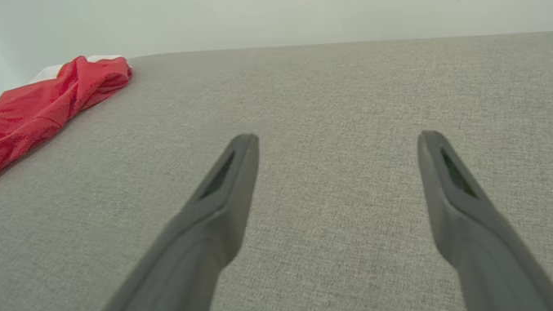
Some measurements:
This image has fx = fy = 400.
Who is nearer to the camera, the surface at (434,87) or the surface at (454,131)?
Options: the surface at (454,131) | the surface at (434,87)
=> the surface at (454,131)
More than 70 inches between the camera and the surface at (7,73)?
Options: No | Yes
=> No
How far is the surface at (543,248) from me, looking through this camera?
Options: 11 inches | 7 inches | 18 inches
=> 7 inches
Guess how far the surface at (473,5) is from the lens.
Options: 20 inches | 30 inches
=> 20 inches
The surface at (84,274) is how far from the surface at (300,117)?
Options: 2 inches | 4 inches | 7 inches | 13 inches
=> 7 inches
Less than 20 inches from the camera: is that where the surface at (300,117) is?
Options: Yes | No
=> Yes
